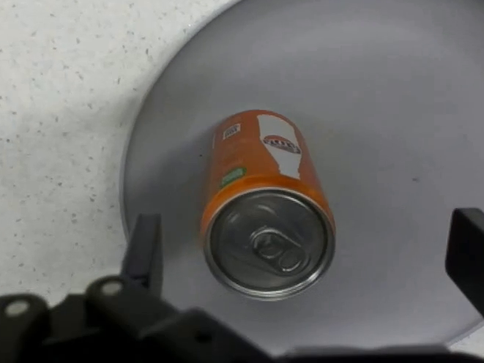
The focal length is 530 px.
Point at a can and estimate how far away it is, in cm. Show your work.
Position in the image: (266, 223)
Endpoints: (206, 204), (328, 204)
Size in pixels = 328 − 206 = 122 px
True size ≈ 4.9 cm
Depth = focal length × true size / size in pixels = 530 × 4.9 / 122 = 21.3 cm
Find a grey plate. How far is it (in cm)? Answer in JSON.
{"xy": [377, 47], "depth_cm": 28.8}
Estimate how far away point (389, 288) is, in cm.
35.1
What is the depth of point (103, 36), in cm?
28.9
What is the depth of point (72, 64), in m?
0.295
